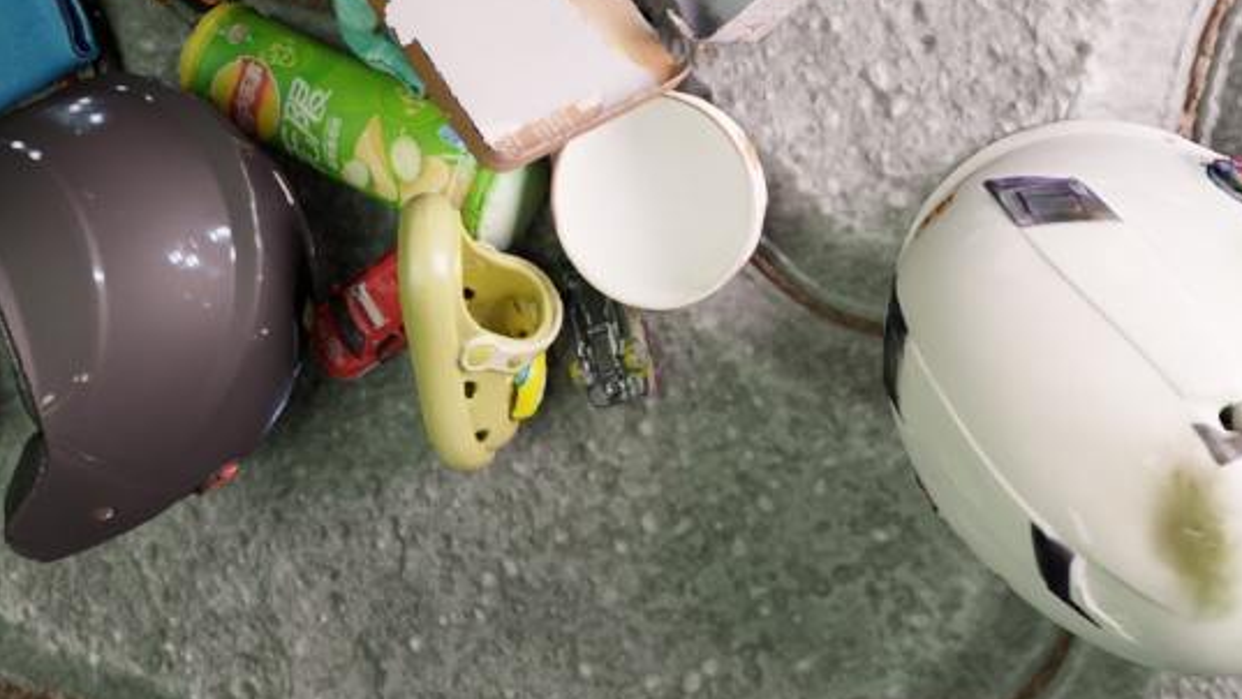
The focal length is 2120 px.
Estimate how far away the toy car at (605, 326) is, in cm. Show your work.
Opposite edges: (563, 262), (597, 407)
True span across the view ~ 8.0 cm
Apparent span = sqrt((597 - 563)**2 + (407 - 262)**2) = 149 px
Depth = focal length * true span / apparent span = 2120 * 8.0 / 149 = 113.8 cm
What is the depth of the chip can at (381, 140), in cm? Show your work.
Opposite edges: (189, 34), (526, 222)
True span across the view ~ 21.8 cm
Apparent span = sqrt((526 - 189)**2 + (222 - 34)**2) = 386 px
Depth = focal length * true span / apparent span = 2120 * 21.8 / 386 = 119.7 cm
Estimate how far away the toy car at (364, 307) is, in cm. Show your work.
Opposite edges: (399, 250), (328, 374)
True span across the view ~ 8.2 cm
Apparent span = sqrt((399 - 328)**2 + (374 - 250)**2) = 143 px
Depth = focal length * true span / apparent span = 2120 * 8.2 / 143 = 121.6 cm
